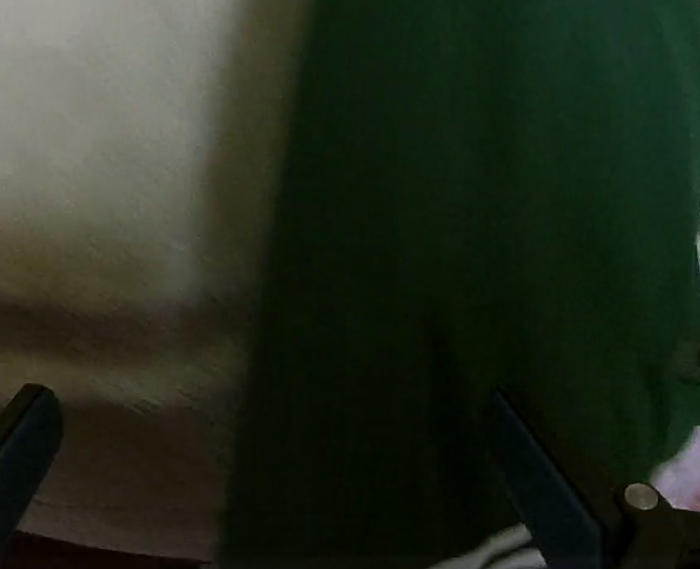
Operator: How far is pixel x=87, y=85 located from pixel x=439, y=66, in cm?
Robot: around 9.1cm
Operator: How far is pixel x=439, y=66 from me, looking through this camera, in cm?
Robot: around 12.9cm
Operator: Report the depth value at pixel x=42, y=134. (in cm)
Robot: around 9.1cm
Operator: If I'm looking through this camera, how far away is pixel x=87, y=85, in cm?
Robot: around 9.5cm
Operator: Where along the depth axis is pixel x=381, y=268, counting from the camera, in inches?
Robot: around 5.1in
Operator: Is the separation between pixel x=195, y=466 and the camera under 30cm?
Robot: yes
